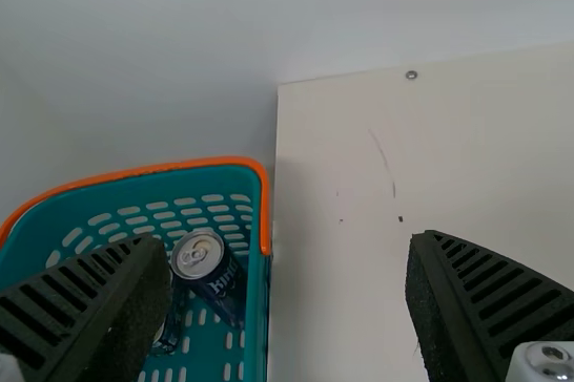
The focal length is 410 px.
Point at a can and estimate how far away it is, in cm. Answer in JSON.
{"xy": [202, 259], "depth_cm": 39.6}
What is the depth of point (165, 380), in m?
0.50
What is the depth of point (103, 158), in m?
0.65
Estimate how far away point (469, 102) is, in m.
0.47
